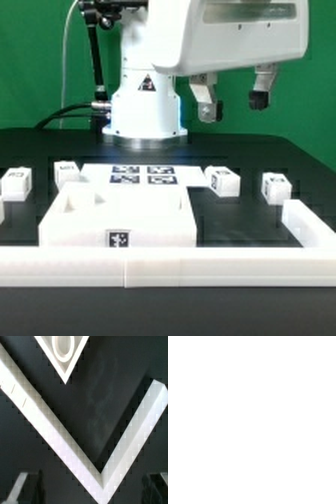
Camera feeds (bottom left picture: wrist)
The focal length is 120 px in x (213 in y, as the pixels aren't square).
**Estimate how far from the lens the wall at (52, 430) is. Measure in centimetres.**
20.0 centimetres.

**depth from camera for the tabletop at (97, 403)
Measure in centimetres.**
22.8 centimetres.

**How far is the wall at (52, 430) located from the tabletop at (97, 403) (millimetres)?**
88 millimetres.

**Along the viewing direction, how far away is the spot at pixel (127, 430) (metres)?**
0.236 metres.

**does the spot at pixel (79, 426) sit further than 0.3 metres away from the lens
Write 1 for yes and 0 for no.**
0

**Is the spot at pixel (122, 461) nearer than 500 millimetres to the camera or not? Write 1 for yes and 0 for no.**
1

